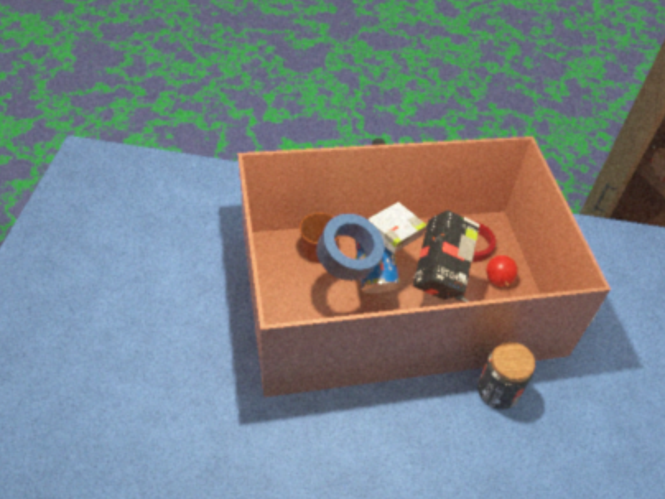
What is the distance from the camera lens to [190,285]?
1377mm

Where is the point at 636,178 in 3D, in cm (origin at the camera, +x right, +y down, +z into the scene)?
(115.4, -26.9, 252.7)

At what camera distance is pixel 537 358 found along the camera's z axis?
129.4 cm

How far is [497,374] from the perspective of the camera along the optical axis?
116.0 cm

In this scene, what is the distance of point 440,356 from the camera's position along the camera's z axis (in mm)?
1221

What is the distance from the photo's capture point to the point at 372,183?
1.420 m

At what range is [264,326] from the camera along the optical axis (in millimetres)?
1059

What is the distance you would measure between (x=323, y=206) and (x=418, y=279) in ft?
1.031

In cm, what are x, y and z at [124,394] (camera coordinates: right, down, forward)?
(-36.2, 25.5, 121.6)

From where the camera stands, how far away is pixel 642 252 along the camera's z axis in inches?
59.23

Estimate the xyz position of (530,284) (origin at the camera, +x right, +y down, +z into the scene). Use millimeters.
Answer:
(423, 74, 1423)

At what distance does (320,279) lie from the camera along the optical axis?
1.401 meters

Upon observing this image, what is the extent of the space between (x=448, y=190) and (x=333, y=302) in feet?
1.177

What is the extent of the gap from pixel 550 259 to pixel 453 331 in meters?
0.320

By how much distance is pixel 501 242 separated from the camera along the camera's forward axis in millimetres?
1495

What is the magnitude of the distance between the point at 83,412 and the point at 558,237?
925mm
